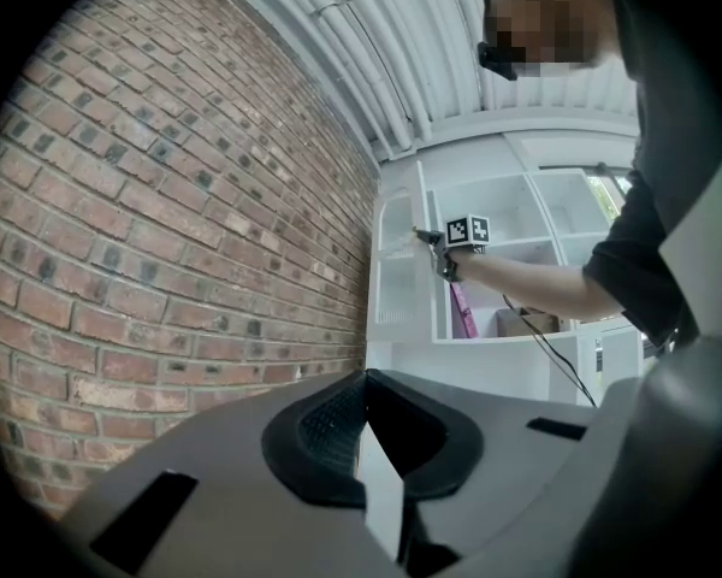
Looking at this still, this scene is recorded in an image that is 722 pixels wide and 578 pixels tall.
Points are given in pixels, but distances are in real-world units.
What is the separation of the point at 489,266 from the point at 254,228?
1.876 ft

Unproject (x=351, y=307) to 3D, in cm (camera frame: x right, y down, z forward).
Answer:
(-4.1, 8.5, 81.8)

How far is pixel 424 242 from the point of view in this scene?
1.644ft

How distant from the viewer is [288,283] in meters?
0.52

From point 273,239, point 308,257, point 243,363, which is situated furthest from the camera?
point 308,257

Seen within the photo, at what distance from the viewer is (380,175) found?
1.34 meters

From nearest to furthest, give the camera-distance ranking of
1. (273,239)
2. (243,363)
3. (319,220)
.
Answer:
(243,363), (273,239), (319,220)

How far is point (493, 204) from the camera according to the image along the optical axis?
0.71 m

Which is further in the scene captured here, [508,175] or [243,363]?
[508,175]

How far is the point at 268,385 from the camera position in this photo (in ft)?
1.40

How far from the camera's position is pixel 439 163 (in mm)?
1135

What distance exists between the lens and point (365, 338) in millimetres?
900

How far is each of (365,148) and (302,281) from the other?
114.2 cm

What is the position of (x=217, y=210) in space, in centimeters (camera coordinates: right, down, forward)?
(-33.0, -17.9, 33.6)

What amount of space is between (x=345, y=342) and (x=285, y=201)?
0.58 metres

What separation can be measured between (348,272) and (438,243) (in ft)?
1.55

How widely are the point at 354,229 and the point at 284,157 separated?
0.47 meters

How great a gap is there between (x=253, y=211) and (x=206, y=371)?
39.9cm

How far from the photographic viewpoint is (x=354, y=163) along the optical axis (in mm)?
944

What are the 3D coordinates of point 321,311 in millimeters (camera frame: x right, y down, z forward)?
(-140, 80, 642)

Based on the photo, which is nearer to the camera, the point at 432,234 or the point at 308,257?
the point at 432,234

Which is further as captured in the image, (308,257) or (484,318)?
(484,318)

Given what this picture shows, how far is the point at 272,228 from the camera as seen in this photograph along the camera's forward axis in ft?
1.56
